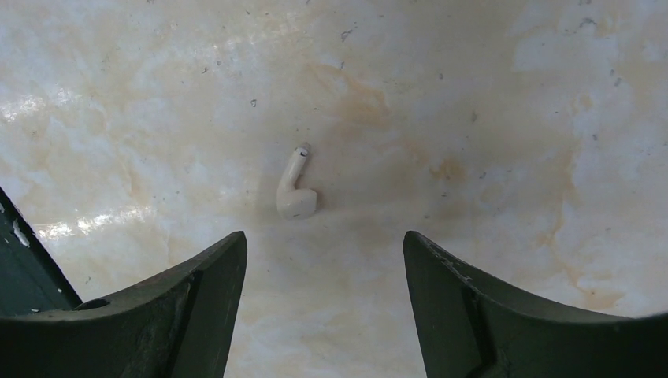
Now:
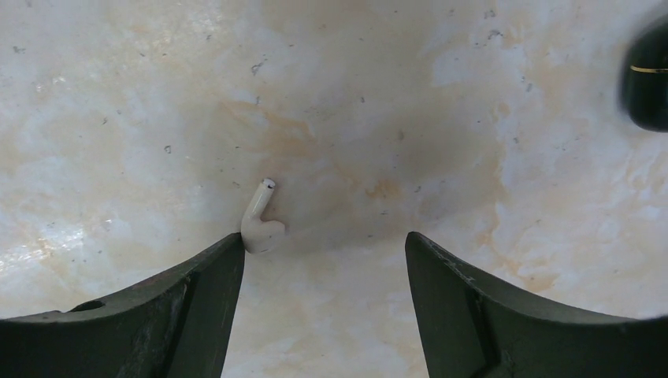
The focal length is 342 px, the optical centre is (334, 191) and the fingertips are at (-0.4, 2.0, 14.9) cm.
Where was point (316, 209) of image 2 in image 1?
[378, 180]
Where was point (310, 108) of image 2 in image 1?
[390, 79]
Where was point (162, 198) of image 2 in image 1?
[240, 149]
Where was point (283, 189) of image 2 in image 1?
[350, 156]
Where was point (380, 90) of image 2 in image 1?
[460, 68]
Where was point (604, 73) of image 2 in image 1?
out of view
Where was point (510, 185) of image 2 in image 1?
[582, 185]
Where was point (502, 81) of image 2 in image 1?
[589, 72]
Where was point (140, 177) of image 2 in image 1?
[225, 126]
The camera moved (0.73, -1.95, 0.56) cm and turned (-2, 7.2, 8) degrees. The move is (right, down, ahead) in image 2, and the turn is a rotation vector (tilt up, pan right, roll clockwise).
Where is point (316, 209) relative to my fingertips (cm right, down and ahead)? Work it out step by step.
In image 1: (378, 180)
Lens distortion: small
Without the rotation = (378, 180) rotated by (2, -7.2, -8) degrees = (332, 165)
Parallax in y = 165 − 209 = -44 px
Pixels from centre = 165 − 191 = -26 px
Depth = (focal length × move down − pixels from centre × move ahead) ÷ parallax = (342 × (-1.95) − (-26) × 0.56) ÷ (-44) = (-666.9 − (-14.56)) ÷ (-44) = -652.34 ÷ (-44) = 14.8 cm
Right of the camera = (x − centre x) × depth ÷ focal length = (316 − 334) × 14.8 ÷ 342 = -0.8 cm
Down from the camera = (y − centre y) × depth ÷ focal length = (209 − 191) × 14.8 ÷ 342 = 0.8 cm
From the fingertips = (right, down, depth) − fingertips = (-0.8, 0.8, 14.8) − (-0.4, 2.0, 14.9) = (-0.4, -1.2, -0.1) cm
Between the fingers? maybe
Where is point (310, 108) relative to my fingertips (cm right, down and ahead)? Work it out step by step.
In image 1: (390, 79)
Lens distortion: small
Without the rotation = (390, 79) rotated by (2, -7.2, -8) degrees = (330, 63)
Parallax in y = 63 − 108 = -45 px
Pixels from centre = 63 − 191 = -128 px
Depth = (focal length × move down − pixels from centre × move ahead) ÷ parallax = (342 × (-1.95) − (-128) × 0.56) ÷ (-45) = (-666.9 − (-71.68)) ÷ (-45) = -595.22 ÷ (-45) = 13.2 cm
Right of the camera = (x − centre x) × depth ÷ focal length = (310 − 334) × 13.2 ÷ 342 = -0.9 cm
Down from the camera = (y − centre y) × depth ÷ focal length = (108 − 191) × 13.2 ÷ 342 = -3.2 cm
From the fingertips = (right, down, depth) − fingertips = (-0.9, -3.2, 13.2) − (-0.4, 2.0, 14.9) = (-0.5, -5.2, -1.7) cm
Between the fingers? no
